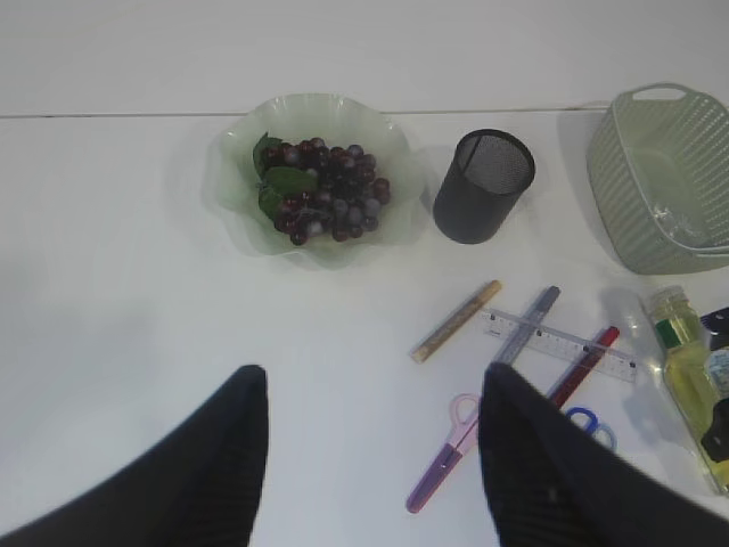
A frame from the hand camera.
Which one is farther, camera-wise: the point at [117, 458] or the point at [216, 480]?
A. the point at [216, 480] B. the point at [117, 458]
B.
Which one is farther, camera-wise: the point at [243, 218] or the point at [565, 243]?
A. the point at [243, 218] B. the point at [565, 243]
B.
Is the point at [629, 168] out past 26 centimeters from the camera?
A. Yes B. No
A.
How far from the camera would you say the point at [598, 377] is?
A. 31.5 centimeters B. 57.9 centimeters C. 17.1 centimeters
B.
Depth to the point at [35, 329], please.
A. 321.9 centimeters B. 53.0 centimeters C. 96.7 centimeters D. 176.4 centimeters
B.
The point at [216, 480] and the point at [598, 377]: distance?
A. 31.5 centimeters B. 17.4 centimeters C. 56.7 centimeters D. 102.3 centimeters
C.
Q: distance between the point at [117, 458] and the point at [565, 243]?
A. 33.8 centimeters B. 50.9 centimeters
B.
